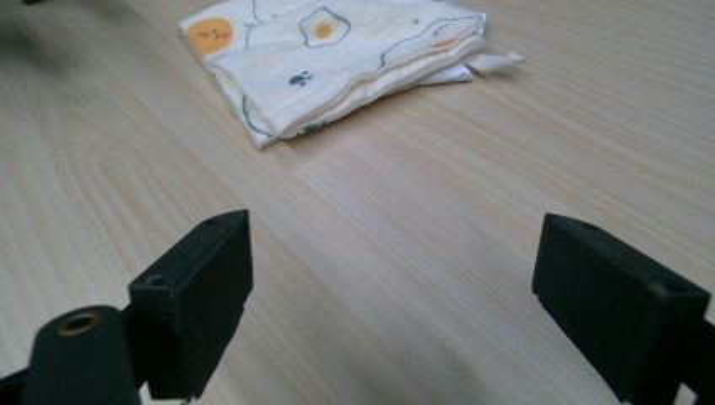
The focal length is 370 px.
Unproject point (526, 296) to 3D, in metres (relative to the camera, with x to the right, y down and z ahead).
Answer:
(0.066, 0.037, 0.142)

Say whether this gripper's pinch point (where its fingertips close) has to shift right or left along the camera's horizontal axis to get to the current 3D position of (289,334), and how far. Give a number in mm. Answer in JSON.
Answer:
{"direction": "left", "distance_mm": 34}

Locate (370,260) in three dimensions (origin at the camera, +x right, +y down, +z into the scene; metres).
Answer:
(0.006, 0.024, 0.153)

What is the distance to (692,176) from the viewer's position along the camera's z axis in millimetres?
175

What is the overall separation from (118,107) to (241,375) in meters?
0.177

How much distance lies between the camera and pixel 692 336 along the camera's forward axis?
61 mm

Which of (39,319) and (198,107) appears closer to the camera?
(39,319)

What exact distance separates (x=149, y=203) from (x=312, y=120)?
89mm

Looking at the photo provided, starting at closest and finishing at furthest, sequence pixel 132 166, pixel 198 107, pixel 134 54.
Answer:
pixel 132 166 → pixel 198 107 → pixel 134 54

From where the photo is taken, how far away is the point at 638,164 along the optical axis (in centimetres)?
18.0

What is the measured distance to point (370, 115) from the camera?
8.06 inches

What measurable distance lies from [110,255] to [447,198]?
0.497ft

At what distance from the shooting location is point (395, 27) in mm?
227

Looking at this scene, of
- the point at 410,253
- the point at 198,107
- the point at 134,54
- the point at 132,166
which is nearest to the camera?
the point at 410,253

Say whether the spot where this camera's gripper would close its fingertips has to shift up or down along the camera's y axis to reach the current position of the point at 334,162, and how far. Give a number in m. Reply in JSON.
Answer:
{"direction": "up", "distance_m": 0.026}

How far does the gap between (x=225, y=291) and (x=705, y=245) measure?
0.190m

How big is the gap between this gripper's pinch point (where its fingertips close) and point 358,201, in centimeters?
5.9

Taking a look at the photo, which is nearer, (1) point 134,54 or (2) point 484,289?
(2) point 484,289

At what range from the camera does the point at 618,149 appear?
0.610 feet

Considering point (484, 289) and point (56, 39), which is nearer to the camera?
point (484, 289)

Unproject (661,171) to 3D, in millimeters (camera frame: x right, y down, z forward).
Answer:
(149, -15, 177)

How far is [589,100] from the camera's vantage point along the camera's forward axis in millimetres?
208

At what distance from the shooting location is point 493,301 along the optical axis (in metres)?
0.142

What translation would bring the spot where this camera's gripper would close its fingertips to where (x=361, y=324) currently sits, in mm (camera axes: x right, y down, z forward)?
(-7, 40, 25)

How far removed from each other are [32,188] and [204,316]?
0.570ft

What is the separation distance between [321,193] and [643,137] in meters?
0.170

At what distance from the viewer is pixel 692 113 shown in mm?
199
